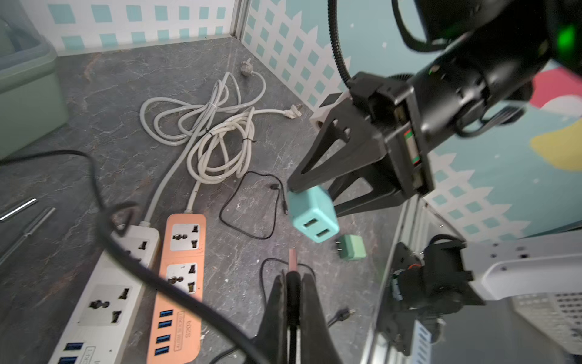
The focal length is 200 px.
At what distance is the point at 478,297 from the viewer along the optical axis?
0.296 m

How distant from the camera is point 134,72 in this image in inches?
16.22

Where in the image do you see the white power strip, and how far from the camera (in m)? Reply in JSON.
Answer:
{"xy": [103, 298], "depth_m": 0.210}

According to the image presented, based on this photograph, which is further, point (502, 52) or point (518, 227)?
point (518, 227)

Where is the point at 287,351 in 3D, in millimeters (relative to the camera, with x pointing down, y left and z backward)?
(54, 2, -67)

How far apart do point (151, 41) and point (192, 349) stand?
24.11 inches

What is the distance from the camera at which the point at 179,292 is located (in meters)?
0.062

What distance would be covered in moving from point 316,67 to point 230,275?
565mm

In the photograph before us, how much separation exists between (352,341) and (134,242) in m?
0.342

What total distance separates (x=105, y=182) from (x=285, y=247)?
0.285 metres

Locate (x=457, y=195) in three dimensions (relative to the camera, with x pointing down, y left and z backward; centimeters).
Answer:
(5.0, -45.7, -56.5)

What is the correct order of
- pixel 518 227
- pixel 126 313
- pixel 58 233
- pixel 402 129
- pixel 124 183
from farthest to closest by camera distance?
pixel 518 227 > pixel 124 183 > pixel 58 233 > pixel 126 313 > pixel 402 129

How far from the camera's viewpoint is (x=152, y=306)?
245mm

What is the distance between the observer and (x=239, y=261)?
12.28 inches

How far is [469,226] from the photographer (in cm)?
58.4

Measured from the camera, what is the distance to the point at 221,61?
55.3cm

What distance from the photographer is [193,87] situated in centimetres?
45.9

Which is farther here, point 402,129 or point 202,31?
point 202,31

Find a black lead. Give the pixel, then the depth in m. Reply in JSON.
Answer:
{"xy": [188, 300], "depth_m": 0.061}

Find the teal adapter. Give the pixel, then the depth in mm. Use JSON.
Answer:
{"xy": [312, 214], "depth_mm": 152}
